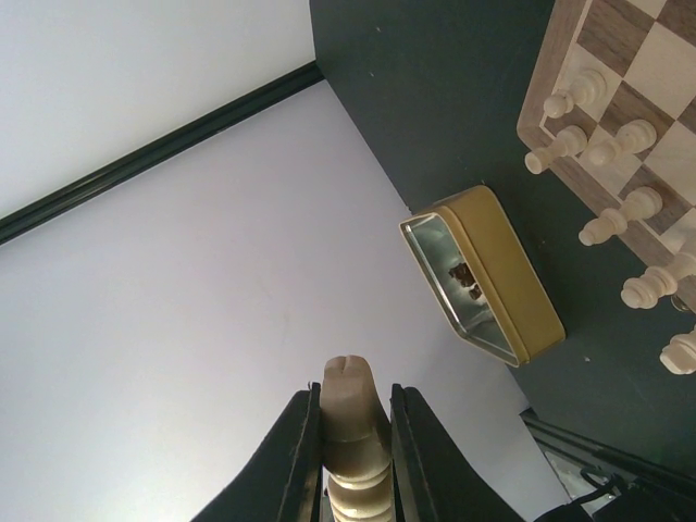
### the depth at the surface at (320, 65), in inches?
Its depth is about 29.8 inches.

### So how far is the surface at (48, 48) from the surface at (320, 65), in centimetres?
roughly 40.9 centimetres

